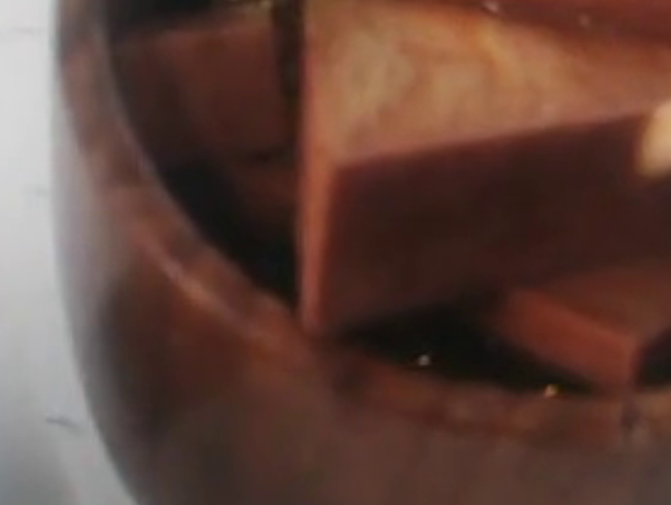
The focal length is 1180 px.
lens-to-brown wooden cup at 515,358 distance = 0.08 meters
the spot at pixel 242,206 z distance from camera = 0.09 meters
3D distance between the brown wooden cup at 515,358 and the spot at pixel 136,107 = 0.03 meters
distance camera to the spot at pixel 532,22 = 0.09 meters
